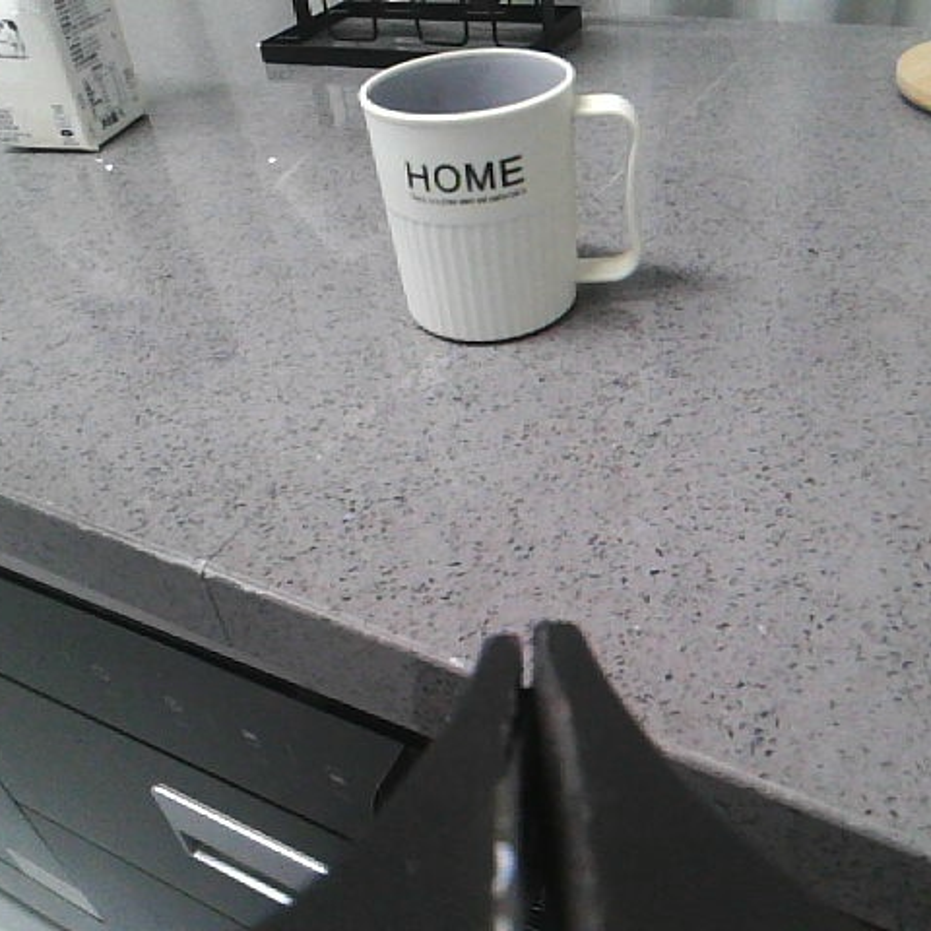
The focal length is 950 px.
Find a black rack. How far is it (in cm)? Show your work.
Pixel: (355, 33)
Endpoints: (278, 33), (575, 33)
Size in pixels = 575 - 278 = 297 px
Real size ≈ 25.0 cm
Depth = focal length * real size / size in pixels = 950 * 25.0 / 297 = 80.0 cm
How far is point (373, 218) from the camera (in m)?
0.502
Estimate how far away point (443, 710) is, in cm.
26.8
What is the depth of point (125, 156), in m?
0.624
